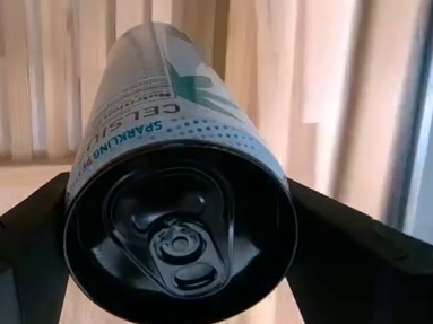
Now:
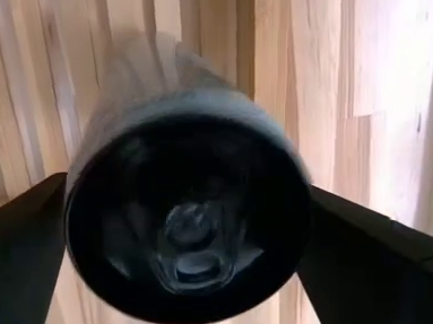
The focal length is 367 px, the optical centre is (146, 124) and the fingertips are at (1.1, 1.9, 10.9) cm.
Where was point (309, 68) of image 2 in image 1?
[268, 77]
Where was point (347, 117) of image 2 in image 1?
[298, 123]
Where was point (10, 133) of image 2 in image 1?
[23, 102]
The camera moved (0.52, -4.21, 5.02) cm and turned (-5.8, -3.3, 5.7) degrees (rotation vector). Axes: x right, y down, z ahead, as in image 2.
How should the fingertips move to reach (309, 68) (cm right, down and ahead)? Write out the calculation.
Match in image 1: (268, 77)
Lens distortion: small
Without the rotation = (268, 77) rotated by (5.8, 3.3, -5.7) degrees = (287, 24)
Disparity in y = 24 - 68 = -44 px
Pixels from centre = 24 - 124 = -100 px
Depth = (focal length × move down - pixels from centre × move ahead) / disparity = (367 × (-4.21) - (-100) × 5.02) / (-44) = (-1545.07 - (-502)) / (-44) = -1043.07 / (-44) = 23.7 cm
Right of the camera = (x - centre x) × depth / focal length = (309 - 146) × 23.7 / 367 = 10.5 cm
Down from the camera = (y - centre y) × depth / focal length = (68 - 124) × 23.7 / 367 = -3.6 cm
Offset = (right, down, depth) - fingertips = (10.5, -3.6, 23.7) - (1.1, 1.9, 10.9) = (9.4, -5.5, 12.8) cm
Between the fingers? no
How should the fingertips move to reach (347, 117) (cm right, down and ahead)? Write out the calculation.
Match in image 1: (298, 123)
Lens distortion: small
Without the rotation = (298, 123) rotated by (5.8, 3.3, -5.7) degrees = (322, 69)
Disparity in y = 69 - 117 = -48 px
Pixels from centre = 69 - 124 = -55 px
Depth = (focal length × move down - pixels from centre × move ahead) / disparity = (367 × (-4.21) - (-55) × 5.02) / (-48) = (-1545.07 - (-276.1)) / (-48) = -1268.97 / (-48) = 26.4 cm
Right of the camera ≈ 14.6 cm
Down from the camera ≈ -0.5 cm
Offset = (right, down, depth) - fingertips = (14.6, -0.5, 26.4) - (1.1, 1.9, 10.9) = (13.5, -2.4, 15.5) cm
Between the fingers? no
